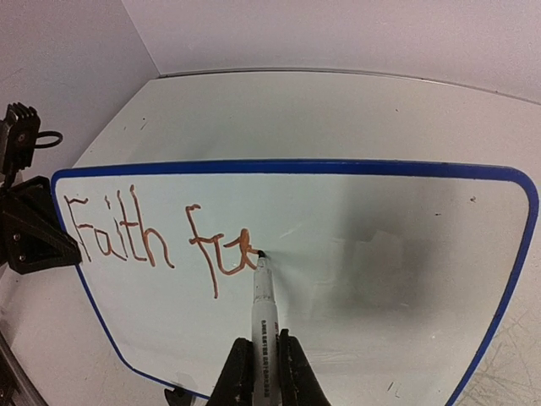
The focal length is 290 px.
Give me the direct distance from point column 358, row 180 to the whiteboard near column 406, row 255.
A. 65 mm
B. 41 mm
B.
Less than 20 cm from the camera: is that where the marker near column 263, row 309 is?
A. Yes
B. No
A.
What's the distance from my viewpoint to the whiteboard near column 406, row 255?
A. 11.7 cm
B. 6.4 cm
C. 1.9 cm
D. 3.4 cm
A.
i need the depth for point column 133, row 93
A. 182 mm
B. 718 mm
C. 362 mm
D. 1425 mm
B.
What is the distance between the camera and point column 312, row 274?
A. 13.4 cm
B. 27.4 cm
A.
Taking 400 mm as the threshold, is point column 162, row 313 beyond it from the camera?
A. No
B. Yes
A.
